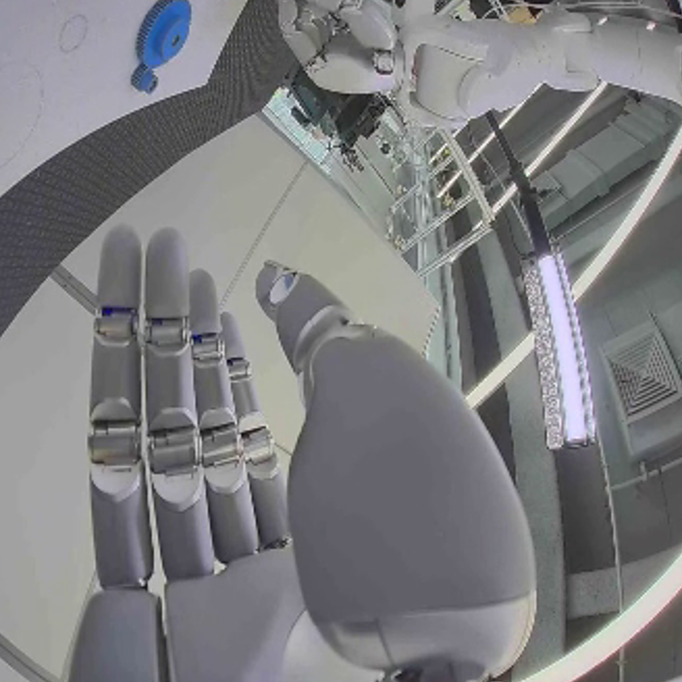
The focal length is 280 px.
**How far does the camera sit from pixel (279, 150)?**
1.40 m.

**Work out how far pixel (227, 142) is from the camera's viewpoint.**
1.28 m.

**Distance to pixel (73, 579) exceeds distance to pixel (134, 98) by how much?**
0.44 m.

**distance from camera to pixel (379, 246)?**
1.63 m.

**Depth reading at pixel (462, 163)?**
1.36 m.

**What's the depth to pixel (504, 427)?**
2.33 m.

